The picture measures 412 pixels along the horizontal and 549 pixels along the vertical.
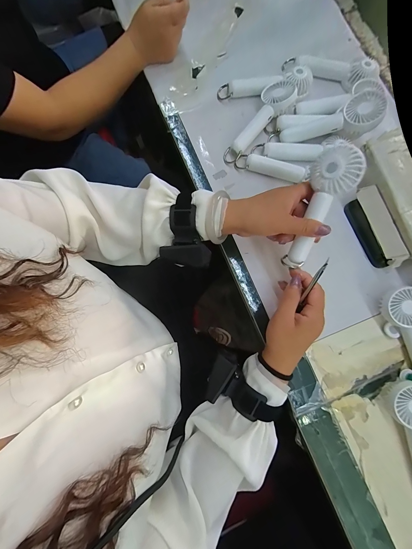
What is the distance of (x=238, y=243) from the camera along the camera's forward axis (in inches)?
14.14

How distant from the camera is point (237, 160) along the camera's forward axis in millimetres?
389

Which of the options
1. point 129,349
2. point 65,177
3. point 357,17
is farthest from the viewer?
point 357,17

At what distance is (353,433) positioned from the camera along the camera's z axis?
1.039 feet

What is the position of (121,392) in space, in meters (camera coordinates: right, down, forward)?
(-0.080, 0.112, 0.216)

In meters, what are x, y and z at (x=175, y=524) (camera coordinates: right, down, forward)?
(-0.032, 0.259, 0.236)

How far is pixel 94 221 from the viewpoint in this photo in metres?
0.290

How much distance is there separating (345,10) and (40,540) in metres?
0.851

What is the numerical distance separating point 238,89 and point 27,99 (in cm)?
33.8

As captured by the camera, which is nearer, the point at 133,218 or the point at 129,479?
the point at 129,479

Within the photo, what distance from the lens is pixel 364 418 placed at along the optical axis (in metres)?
0.321

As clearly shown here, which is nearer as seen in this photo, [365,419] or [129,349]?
[129,349]

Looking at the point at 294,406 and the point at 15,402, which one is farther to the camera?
the point at 294,406

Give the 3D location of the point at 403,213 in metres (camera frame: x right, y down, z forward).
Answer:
(0.282, -0.088, 0.325)

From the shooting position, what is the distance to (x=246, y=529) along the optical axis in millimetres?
566

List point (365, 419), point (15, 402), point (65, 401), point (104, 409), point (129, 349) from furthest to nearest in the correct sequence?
point (365, 419)
point (129, 349)
point (104, 409)
point (65, 401)
point (15, 402)

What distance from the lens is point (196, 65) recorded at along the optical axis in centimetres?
43.1

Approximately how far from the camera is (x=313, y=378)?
333 millimetres

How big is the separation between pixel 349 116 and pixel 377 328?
12.83 inches

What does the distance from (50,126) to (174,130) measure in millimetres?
205

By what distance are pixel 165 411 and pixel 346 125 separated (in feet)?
1.557

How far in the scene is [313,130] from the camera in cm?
37.1

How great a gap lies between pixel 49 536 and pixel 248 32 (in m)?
0.726
